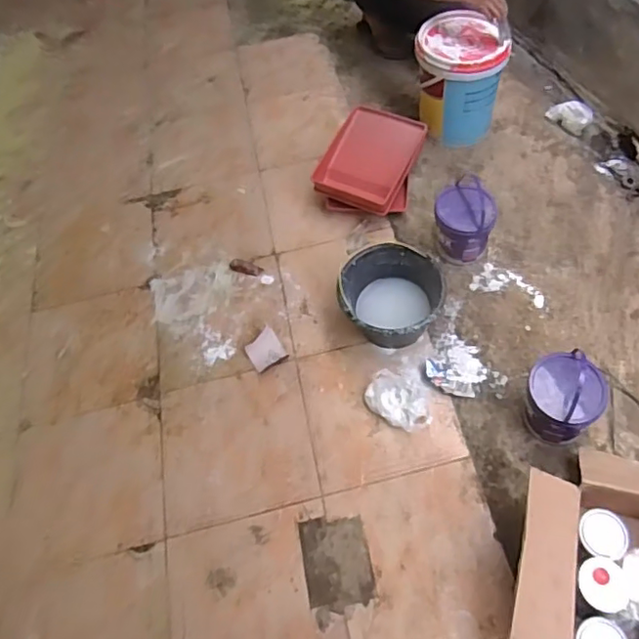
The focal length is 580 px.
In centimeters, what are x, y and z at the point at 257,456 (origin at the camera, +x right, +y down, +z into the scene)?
(-15.8, 35.9, 160.8)

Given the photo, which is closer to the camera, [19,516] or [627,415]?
[627,415]

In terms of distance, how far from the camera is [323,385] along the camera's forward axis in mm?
1664

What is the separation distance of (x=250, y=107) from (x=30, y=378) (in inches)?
50.10

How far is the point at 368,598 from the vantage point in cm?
140.6

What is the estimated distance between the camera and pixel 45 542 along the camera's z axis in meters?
1.612

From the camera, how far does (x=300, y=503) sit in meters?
1.534

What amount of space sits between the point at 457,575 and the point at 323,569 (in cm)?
31.7

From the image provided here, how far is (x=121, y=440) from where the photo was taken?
167.9cm

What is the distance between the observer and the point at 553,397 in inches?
55.15

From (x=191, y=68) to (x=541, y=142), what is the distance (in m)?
1.546

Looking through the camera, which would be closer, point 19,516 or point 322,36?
point 19,516

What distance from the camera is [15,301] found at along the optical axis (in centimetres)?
200.1

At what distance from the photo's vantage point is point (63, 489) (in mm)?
1660

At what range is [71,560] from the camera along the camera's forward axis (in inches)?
62.15

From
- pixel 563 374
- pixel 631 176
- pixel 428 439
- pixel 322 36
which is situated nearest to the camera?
pixel 563 374

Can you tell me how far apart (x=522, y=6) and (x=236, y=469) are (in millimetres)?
2079

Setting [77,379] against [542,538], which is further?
[77,379]

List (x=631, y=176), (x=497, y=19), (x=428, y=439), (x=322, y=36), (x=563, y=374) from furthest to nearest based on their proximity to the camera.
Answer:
(x=322, y=36) > (x=631, y=176) > (x=497, y=19) > (x=428, y=439) > (x=563, y=374)

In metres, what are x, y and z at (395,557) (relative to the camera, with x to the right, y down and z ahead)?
(0.187, 0.565, 1.440)

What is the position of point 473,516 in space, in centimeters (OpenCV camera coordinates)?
(38.2, 47.8, 144.9)

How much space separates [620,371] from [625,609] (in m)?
0.600

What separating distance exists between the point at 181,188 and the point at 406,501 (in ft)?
4.367
